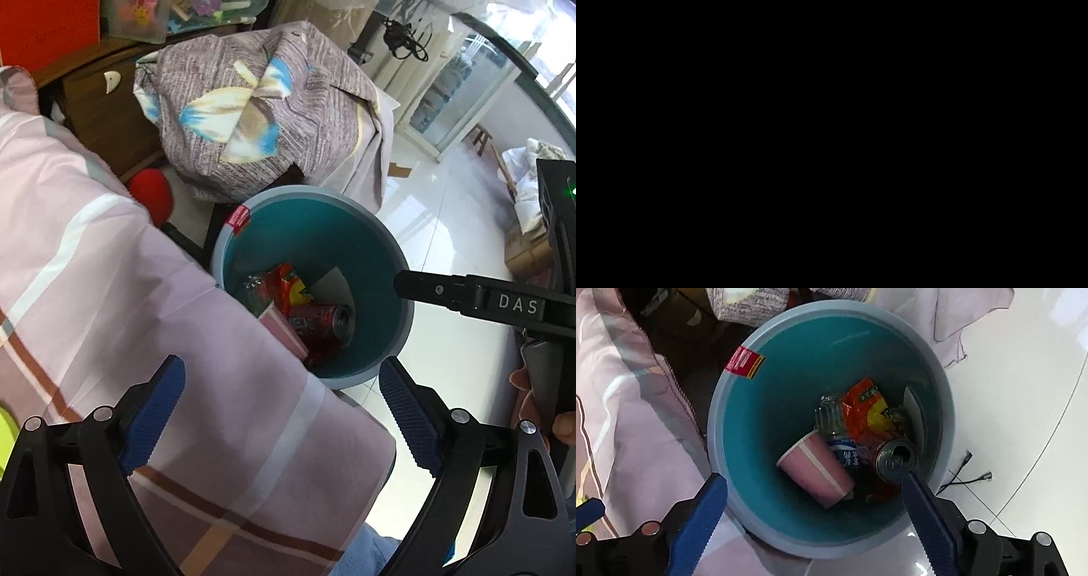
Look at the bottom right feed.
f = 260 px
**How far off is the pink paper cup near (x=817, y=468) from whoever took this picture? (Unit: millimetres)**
approx. 303 millimetres

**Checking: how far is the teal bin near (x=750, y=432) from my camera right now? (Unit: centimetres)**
approx. 30.7 centimetres

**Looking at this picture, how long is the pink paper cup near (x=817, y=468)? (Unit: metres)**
approx. 0.088 metres

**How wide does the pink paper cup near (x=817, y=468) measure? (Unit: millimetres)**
approx. 56 millimetres

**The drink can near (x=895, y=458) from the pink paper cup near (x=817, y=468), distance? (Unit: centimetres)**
approx. 9.3 centimetres

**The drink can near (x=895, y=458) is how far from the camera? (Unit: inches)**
approx. 11.2 inches

